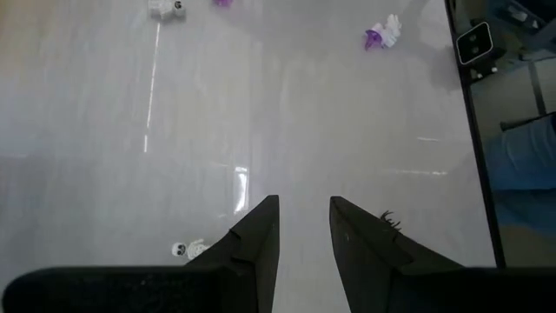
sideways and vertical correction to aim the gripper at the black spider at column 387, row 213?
You'd go 0.106 meters right and 0.105 meters down.

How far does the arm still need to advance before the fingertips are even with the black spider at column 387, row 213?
That'd be 0.173 meters.

